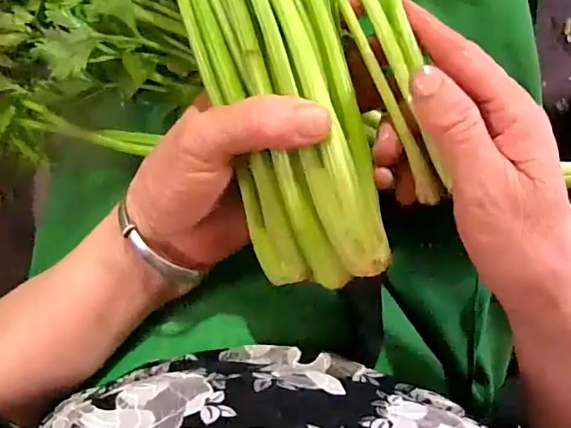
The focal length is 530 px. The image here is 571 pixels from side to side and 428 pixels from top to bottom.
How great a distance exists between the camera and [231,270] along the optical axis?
30.4cm

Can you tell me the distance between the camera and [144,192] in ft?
0.803

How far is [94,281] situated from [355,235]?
0.138m

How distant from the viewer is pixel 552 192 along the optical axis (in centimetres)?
20.1

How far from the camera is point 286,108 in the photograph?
0.216 meters

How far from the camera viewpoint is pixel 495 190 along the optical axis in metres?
0.199

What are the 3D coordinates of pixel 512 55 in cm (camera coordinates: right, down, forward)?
(14.6, -10.2, 30.6)

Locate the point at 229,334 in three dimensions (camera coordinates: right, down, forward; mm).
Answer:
(-32, 67, 289)

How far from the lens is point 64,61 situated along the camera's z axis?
278mm

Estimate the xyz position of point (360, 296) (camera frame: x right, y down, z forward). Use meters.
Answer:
(0.045, 0.050, 0.311)

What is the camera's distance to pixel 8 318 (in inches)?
10.42

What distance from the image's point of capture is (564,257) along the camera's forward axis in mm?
200

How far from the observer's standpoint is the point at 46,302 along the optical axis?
0.264m
